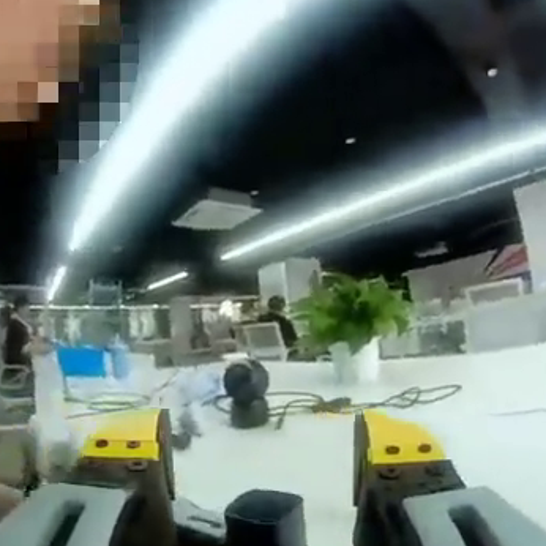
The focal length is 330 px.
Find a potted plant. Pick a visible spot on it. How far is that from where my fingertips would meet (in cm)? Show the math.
Where the fingertips would meet: at (304, 392), depth ≈ 12.8 cm
Potted plant: at (352, 321), depth ≈ 89.7 cm
Forward = object depth - fingertip depth = 89.7 - 12.8 = 76.9 cm
Right of the fingertips ≈ 19.8 cm
Down from the fingertips ≈ 12.4 cm
Distance = √(forward² + right² + down²) = √(76.9² + 19.8² + 12.4²) = 80.4 cm
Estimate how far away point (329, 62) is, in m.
2.12
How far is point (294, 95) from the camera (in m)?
2.46
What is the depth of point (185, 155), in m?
3.08
